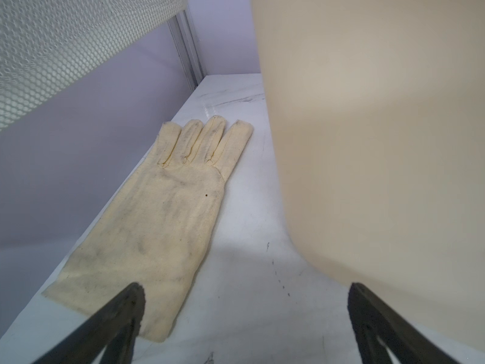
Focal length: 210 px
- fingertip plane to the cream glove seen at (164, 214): 0.110 metres.
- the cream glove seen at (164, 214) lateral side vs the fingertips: Left.
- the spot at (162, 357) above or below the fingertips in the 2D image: Below.
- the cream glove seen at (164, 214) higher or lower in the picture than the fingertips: Higher.
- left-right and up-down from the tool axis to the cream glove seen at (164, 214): Left 0.082 metres and down 0.035 metres.
